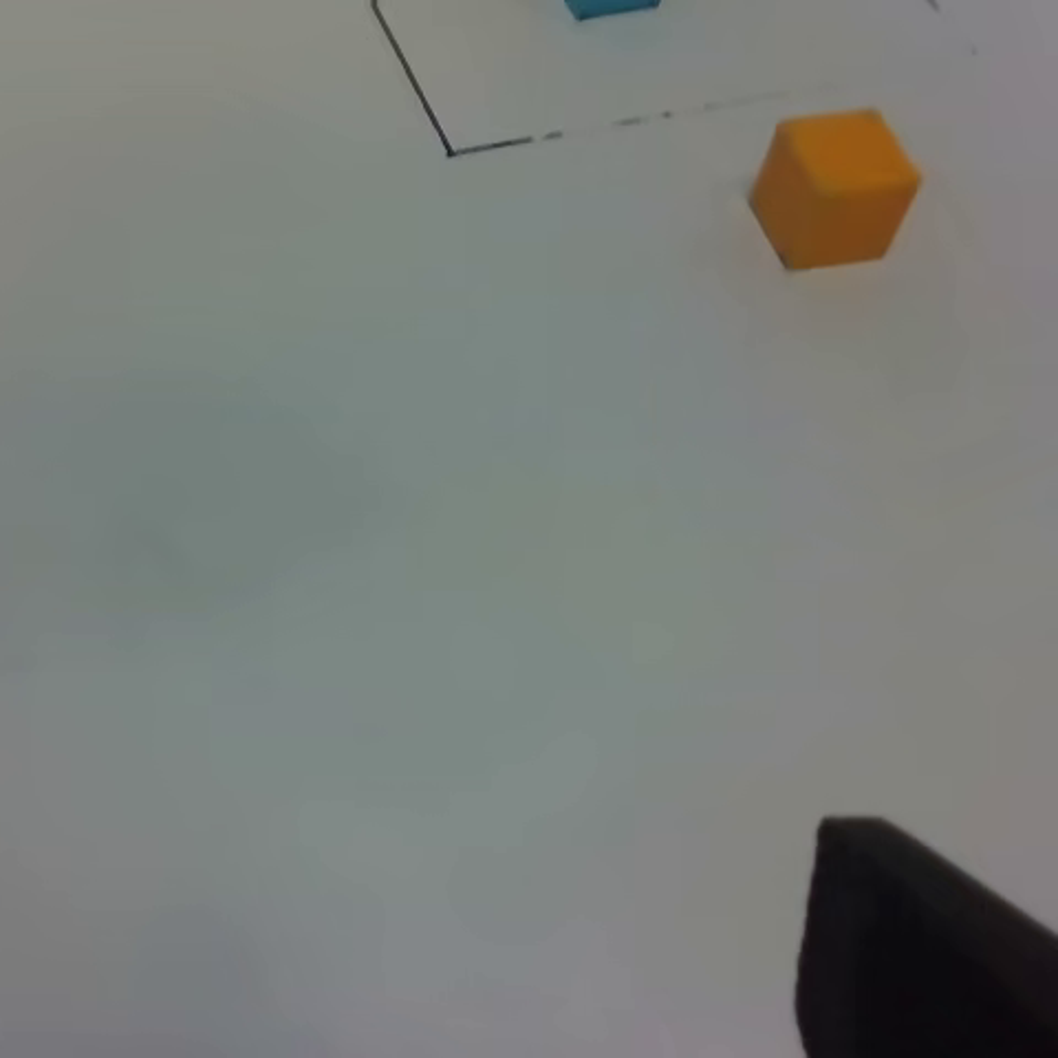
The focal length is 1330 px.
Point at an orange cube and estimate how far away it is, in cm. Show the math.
Position in the image: (836, 190)
Opposite edges: (749, 201), (920, 177)
Span in the image = sqrt((920 - 749)**2 + (201 - 177)**2) = 173 px
True span ~ 6.1 cm
Depth = focal length * true span / span in the image = 1330 * 6.1 / 173 = 46.9 cm
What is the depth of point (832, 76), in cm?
56.6
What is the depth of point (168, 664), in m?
0.392
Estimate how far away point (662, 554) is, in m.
0.423
